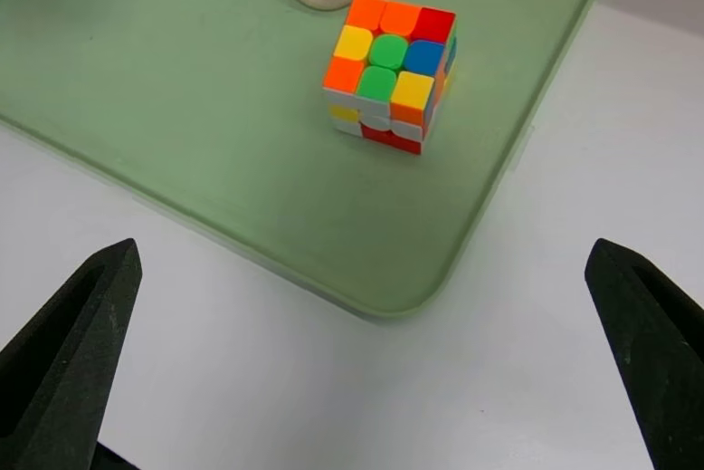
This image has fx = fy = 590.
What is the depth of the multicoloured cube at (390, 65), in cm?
30.6
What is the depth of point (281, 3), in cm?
37.9
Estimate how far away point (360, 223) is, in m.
0.34
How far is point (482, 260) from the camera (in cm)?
33.0
